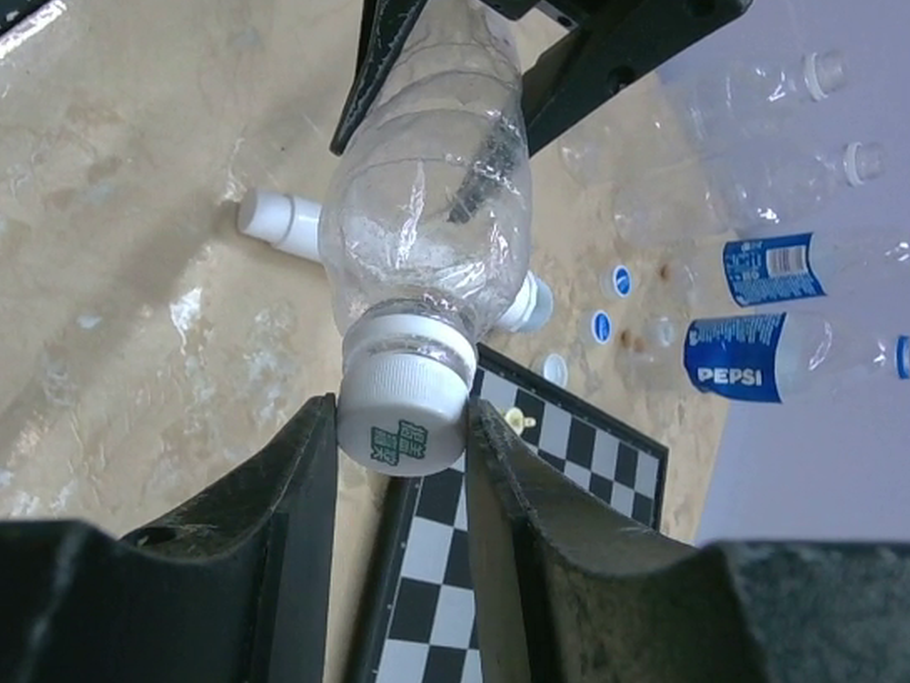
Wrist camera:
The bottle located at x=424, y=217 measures 0.054 m across.
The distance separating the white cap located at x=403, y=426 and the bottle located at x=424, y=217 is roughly 0.052 m.
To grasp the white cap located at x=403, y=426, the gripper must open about 0.027 m.
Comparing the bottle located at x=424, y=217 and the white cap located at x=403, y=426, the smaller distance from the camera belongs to the white cap.
